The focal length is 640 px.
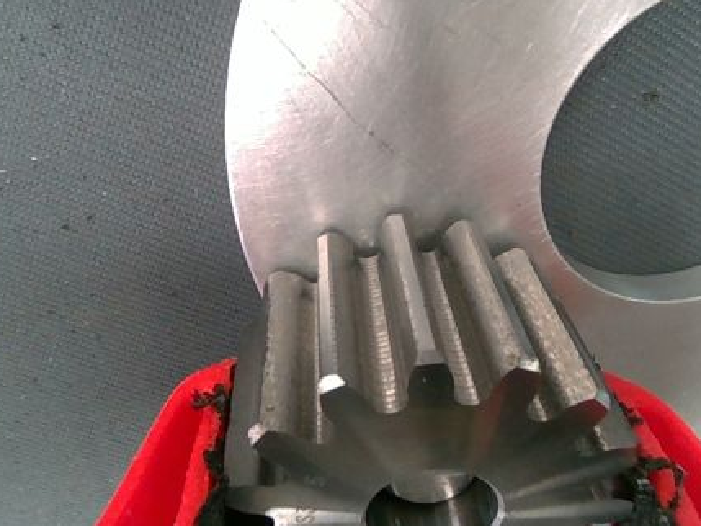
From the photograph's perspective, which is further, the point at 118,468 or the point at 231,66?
the point at 118,468

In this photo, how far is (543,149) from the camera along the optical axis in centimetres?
8.9

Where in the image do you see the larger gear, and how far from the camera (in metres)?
(415, 458), 0.072 metres

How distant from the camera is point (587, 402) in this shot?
0.225ft

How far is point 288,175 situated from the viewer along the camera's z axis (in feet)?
0.287

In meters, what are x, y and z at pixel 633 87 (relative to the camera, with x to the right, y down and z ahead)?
(0.042, -0.026, 0.092)

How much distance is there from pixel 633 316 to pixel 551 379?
44 millimetres

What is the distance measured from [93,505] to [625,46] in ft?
0.424

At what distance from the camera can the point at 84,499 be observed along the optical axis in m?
0.131

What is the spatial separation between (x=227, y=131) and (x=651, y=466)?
66 mm

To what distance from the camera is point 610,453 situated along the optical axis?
0.239 feet

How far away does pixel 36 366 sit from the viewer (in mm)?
111

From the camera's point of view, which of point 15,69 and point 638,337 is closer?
point 15,69

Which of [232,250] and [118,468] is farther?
[118,468]

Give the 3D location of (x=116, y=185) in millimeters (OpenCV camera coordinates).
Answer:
(-35, -12, 94)

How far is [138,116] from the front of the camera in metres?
0.089

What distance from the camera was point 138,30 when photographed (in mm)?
83

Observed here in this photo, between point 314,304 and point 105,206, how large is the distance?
35mm
